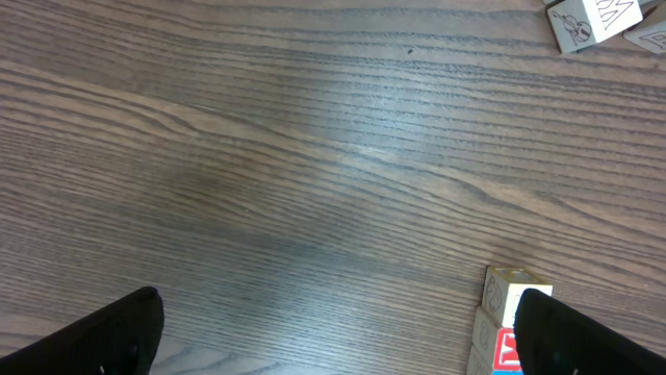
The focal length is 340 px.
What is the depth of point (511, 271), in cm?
23.6
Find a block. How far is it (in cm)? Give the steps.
Position in the image: (510, 280)
Edges: (488, 310), (529, 272)
Apparent size = √((529 − 488)² + (310 − 272)²) = 56 px
Real size ≈ 3.9 cm
Distance = focal length × real size / apparent size = 340 × 3.9 / 56 = 23.7 cm
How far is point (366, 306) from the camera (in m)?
0.240
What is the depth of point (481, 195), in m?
0.232
